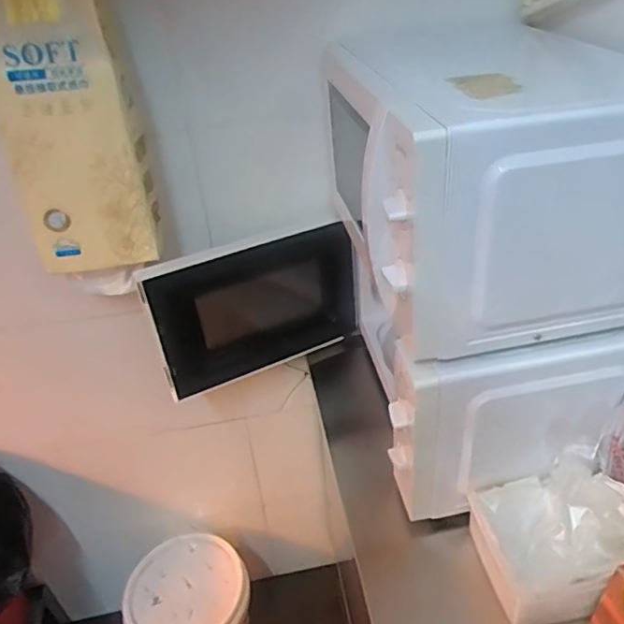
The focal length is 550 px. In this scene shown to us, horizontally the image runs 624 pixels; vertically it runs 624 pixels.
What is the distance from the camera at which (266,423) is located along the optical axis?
1.238 meters

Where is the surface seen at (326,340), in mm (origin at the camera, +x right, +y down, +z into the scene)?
(28, 53, 1041)

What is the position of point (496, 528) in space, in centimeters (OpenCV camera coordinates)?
(22.6, 26.4, 66.1)

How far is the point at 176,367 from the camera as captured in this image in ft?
3.028

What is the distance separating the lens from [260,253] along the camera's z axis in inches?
35.44

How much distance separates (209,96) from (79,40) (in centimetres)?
20.9

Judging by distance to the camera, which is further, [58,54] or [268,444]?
[268,444]

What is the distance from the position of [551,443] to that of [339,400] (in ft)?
1.669

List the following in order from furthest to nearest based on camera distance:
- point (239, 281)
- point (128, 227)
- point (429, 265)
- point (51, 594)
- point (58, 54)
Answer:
point (51, 594), point (239, 281), point (128, 227), point (58, 54), point (429, 265)

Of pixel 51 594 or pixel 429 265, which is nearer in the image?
pixel 429 265

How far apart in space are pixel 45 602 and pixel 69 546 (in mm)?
217

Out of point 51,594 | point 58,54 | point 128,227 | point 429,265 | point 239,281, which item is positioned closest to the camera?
point 429,265

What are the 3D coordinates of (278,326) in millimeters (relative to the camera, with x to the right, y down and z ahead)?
(-59, 25, 991)

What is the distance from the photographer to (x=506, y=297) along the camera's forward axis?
1.764 feet

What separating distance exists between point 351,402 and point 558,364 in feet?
1.836

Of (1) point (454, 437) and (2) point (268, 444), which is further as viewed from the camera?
(2) point (268, 444)

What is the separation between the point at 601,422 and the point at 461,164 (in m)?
0.389

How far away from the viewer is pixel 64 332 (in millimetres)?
1048

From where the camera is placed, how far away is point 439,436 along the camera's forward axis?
24.43 inches

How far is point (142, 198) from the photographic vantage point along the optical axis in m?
0.798

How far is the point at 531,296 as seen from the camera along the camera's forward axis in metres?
0.546

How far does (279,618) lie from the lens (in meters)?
1.472

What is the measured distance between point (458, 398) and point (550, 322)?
126mm
